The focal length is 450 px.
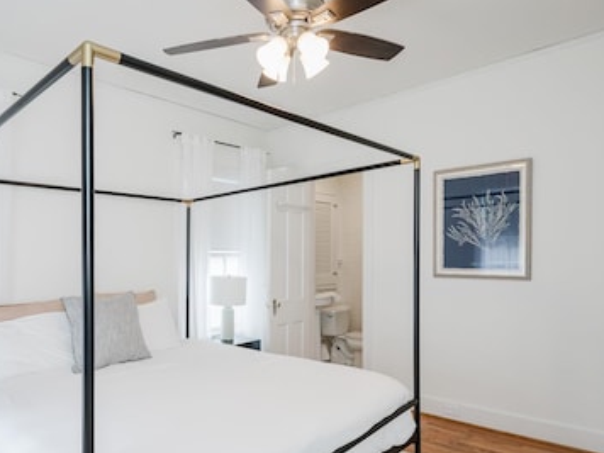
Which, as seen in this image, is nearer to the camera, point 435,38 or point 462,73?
point 435,38

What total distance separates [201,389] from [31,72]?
2522mm

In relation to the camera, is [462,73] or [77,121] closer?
[77,121]

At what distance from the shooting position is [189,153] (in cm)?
393

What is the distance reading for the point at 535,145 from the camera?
142 inches

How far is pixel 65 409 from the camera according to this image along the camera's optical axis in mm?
1693

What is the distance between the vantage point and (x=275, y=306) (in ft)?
14.3

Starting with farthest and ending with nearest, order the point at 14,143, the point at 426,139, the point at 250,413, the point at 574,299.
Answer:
the point at 426,139 → the point at 574,299 → the point at 14,143 → the point at 250,413

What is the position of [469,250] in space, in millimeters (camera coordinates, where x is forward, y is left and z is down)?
(3789, -1265, 218)

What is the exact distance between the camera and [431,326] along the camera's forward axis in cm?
390

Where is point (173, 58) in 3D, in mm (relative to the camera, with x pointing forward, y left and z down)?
(3251, 934, -1170)

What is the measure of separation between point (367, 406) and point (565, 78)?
2721 millimetres

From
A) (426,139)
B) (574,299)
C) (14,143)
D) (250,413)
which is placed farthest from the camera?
(426,139)

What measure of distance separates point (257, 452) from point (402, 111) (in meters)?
3.36

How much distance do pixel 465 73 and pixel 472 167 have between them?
2.36 ft

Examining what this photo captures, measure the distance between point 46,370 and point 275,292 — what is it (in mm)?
2405

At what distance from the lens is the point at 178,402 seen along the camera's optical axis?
1.87 meters

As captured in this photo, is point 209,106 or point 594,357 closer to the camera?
point 594,357

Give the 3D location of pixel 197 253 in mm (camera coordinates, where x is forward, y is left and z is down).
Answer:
(3812, 924, 249)

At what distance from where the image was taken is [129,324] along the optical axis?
2696 mm

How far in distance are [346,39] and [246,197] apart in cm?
230

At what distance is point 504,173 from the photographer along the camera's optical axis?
12.0ft

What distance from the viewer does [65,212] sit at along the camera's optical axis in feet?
10.1
